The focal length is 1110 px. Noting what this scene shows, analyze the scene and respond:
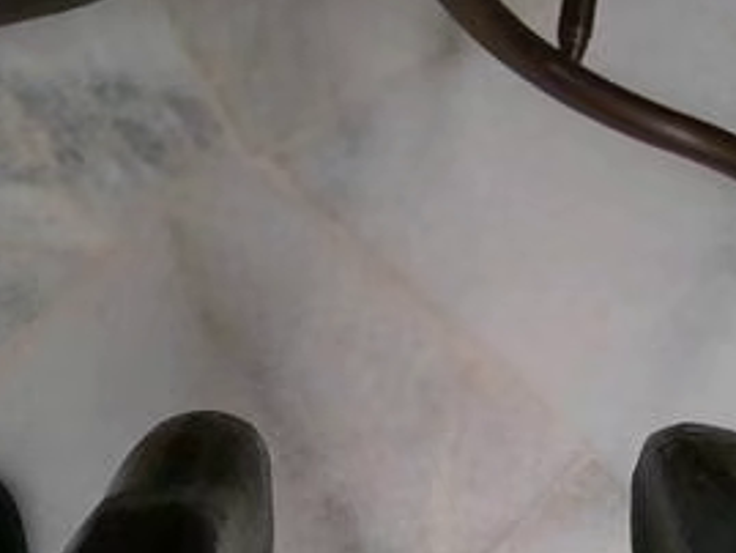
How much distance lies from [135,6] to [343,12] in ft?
0.458

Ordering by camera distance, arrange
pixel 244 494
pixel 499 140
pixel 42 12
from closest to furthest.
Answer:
1. pixel 244 494
2. pixel 42 12
3. pixel 499 140

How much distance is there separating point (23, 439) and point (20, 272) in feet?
0.356

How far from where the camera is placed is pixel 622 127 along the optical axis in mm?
588

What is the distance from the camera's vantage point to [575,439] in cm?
66.4

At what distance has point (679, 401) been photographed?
2.186 ft

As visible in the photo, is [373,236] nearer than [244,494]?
No

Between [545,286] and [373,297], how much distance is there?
107 mm

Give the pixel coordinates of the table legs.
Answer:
[491,12]

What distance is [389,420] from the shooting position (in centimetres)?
67.4

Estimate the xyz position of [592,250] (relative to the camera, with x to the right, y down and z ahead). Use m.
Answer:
(0.139, -0.015, 0.693)

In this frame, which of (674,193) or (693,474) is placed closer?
(693,474)

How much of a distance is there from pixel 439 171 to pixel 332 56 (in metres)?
0.105

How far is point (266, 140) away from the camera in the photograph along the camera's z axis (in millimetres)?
724

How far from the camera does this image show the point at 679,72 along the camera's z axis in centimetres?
71.7

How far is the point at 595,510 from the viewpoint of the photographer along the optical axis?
65.2cm

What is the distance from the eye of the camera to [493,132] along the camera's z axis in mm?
715

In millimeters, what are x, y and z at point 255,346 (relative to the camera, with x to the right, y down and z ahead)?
(-70, 45, 692)
